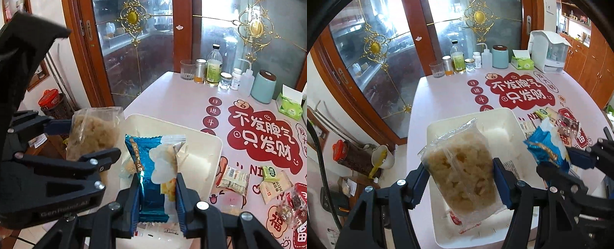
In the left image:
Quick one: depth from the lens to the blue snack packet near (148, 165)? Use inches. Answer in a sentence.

From where the picture was taken, the blue snack packet near (148, 165) is about 4 in away.

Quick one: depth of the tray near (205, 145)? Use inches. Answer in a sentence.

From where the picture was taken, the tray near (205, 145) is about 13 in away.

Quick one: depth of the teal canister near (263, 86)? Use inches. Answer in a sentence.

From where the picture was taken, the teal canister near (263, 86) is about 20 in away.

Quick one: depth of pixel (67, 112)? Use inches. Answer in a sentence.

From where the picture was taken, pixel (67, 112) is about 47 in away.

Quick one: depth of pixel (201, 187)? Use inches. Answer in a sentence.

From where the picture was taken, pixel (201, 187) is about 12 in away.

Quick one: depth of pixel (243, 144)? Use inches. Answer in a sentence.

From where the picture was taken, pixel (243, 144) is about 16 in away.

